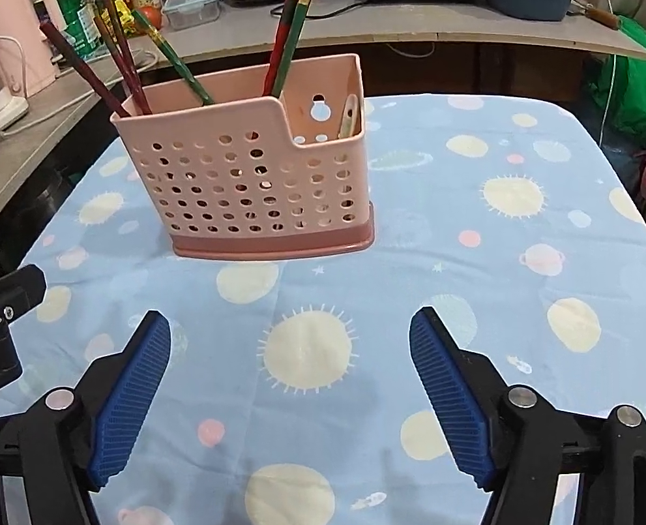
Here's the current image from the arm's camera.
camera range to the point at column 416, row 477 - 212 mm
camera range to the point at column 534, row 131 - 422 mm
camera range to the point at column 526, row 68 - 725 mm
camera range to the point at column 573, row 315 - 261 mm
